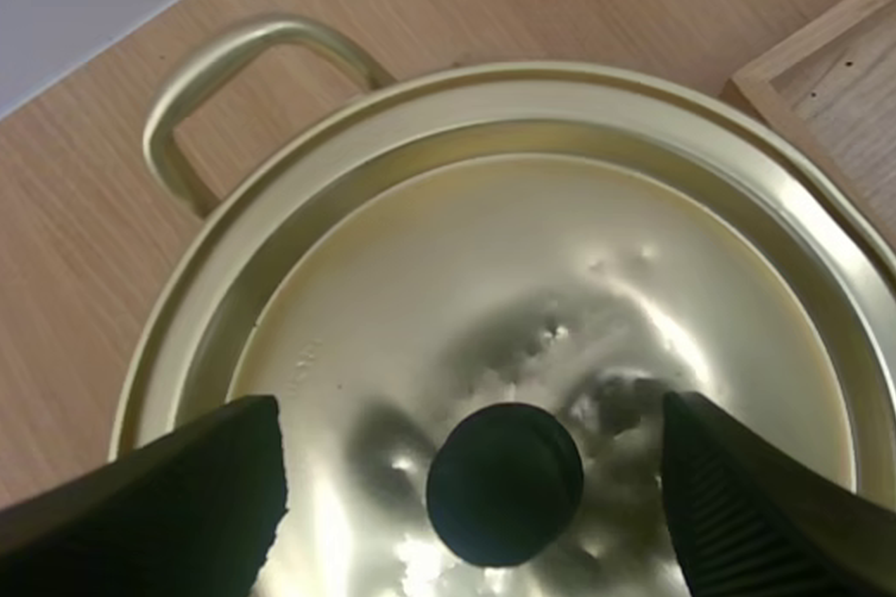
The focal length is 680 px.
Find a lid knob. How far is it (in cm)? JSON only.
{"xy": [504, 485], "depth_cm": 10.9}
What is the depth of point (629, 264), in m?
0.141
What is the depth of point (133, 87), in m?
0.239
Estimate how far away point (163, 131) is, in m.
0.138
